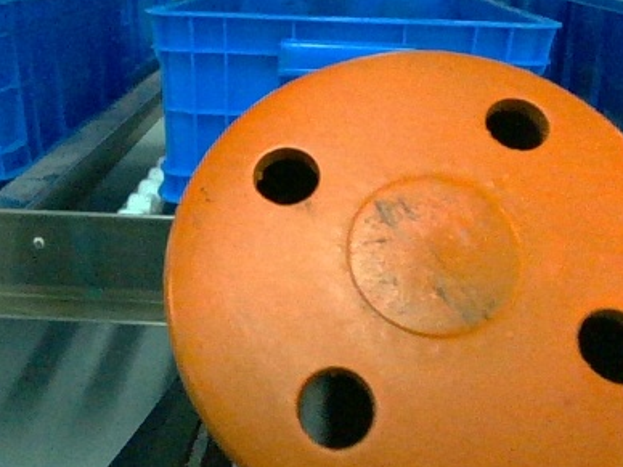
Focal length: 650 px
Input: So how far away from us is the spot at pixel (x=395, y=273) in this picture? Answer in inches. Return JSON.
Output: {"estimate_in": 3.0}
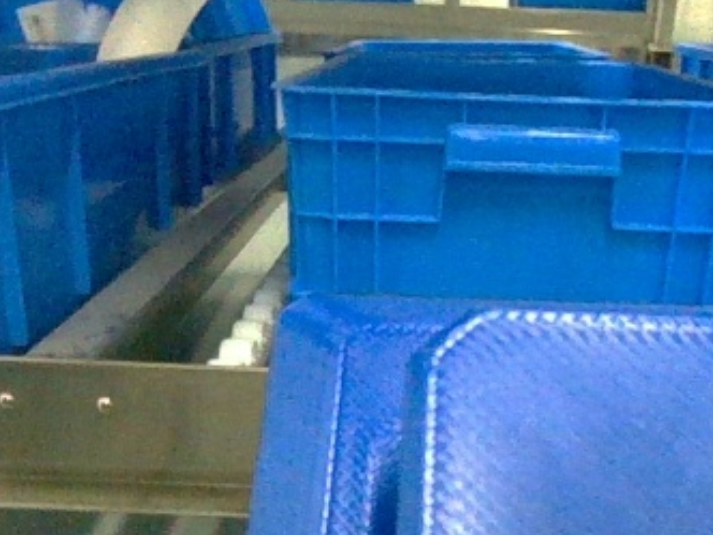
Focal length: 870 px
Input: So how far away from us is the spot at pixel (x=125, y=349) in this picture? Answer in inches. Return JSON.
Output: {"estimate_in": 22.3}
